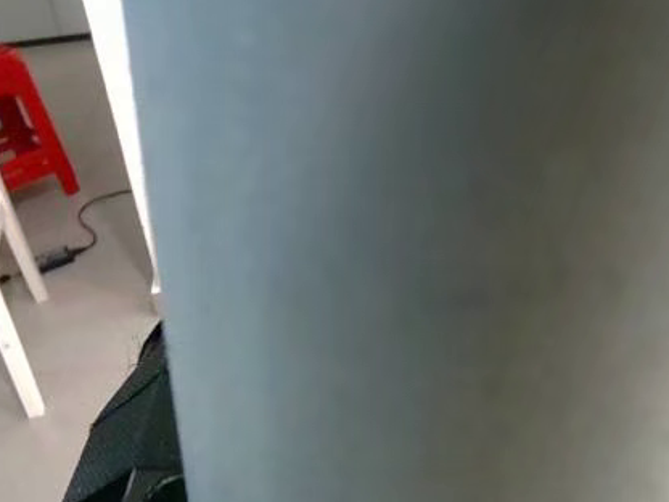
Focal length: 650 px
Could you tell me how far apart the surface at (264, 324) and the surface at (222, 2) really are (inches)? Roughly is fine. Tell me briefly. Looks like 1in.
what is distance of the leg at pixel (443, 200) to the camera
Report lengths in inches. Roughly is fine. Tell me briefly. Maybe 2in.
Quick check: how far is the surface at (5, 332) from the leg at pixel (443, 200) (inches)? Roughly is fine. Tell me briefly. Roughly 48in in a straight line.
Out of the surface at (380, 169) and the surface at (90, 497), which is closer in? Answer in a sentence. The closer one is the surface at (380, 169).
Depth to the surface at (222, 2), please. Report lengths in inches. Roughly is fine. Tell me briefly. Looks like 2in.
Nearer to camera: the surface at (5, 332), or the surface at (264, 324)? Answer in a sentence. That would be the surface at (264, 324).
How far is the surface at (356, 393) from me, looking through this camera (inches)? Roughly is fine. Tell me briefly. Maybe 2in.
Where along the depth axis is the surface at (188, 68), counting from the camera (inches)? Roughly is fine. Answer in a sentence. Its depth is about 2in.
